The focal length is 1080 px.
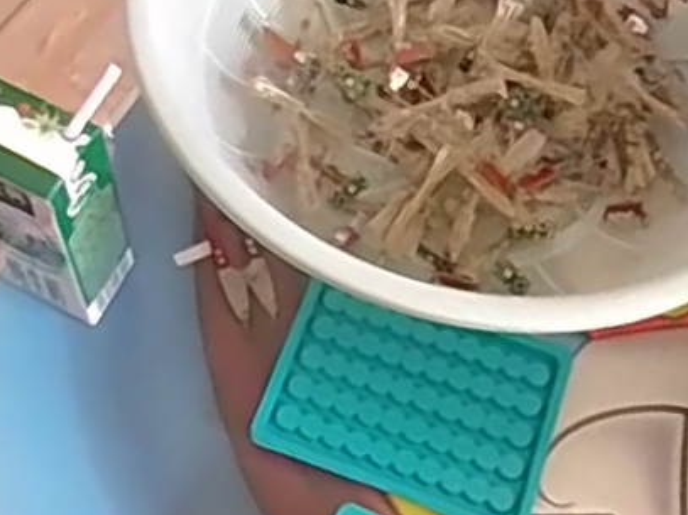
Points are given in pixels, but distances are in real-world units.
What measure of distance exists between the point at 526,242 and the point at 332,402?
0.436ft

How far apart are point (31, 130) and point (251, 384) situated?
0.542 feet

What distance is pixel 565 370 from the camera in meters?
0.522

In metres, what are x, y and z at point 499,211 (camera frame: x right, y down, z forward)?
(0.078, -0.023, 0.542)

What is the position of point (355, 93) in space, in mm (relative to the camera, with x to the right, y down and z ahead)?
(6, -86, 560)

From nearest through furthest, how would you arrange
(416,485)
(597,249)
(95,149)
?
(95,149) → (416,485) → (597,249)

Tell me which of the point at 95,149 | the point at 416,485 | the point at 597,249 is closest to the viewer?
the point at 95,149

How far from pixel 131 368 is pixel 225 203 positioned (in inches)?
4.57

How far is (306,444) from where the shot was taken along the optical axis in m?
0.496

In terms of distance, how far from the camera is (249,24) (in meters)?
0.579

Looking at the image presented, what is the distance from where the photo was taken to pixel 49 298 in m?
0.508

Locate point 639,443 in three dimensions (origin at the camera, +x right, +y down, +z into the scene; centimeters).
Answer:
(14.0, 8.8, 51.9)

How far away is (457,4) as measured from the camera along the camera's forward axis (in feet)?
1.927

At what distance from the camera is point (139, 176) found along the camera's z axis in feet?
1.840

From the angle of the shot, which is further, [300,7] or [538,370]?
[300,7]

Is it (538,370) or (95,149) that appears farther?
(538,370)

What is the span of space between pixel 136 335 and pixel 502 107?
0.215 m

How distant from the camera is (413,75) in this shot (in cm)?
56.9

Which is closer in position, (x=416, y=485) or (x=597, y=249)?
(x=416, y=485)

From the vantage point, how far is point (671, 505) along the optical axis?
0.510 meters

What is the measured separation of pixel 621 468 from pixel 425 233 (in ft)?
0.472

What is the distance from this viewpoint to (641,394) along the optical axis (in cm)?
52.7

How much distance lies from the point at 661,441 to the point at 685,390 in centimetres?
2.9
